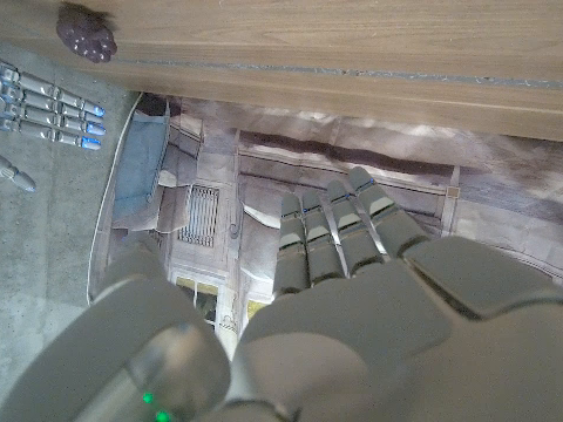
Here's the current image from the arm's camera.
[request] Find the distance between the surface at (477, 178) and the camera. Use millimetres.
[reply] Approximately 562 mm
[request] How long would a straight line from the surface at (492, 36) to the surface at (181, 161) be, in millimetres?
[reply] Approximately 890 mm
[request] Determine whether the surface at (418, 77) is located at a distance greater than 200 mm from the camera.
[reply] Yes
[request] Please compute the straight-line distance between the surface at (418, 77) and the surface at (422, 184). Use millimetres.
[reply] Approximately 310 mm
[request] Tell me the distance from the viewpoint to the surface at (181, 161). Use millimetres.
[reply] Approximately 946 mm
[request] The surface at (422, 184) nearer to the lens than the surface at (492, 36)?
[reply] No
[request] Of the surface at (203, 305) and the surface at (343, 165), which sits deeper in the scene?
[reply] The surface at (203, 305)
